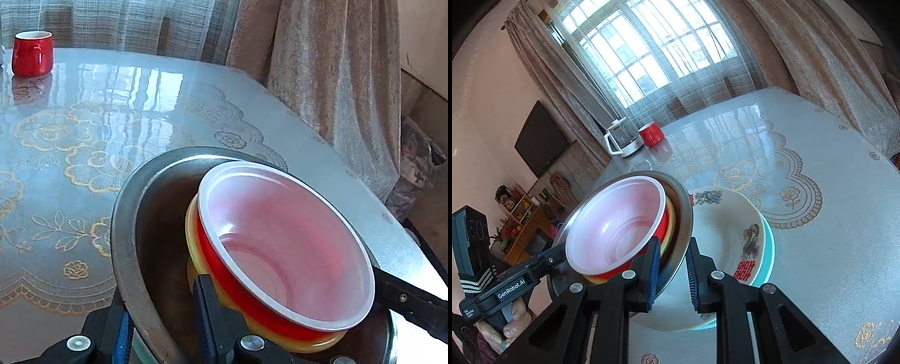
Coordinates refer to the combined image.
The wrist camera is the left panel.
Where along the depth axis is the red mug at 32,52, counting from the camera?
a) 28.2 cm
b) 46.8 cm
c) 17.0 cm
b
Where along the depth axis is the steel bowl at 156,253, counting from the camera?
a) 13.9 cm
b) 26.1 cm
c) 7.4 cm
a
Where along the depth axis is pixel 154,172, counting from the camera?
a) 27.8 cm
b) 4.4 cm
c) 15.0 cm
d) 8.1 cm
c
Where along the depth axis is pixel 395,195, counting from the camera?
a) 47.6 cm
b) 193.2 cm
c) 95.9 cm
b
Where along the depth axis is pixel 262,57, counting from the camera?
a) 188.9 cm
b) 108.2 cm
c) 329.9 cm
b
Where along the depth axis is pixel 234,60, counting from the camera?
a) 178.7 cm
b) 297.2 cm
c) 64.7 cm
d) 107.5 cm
d
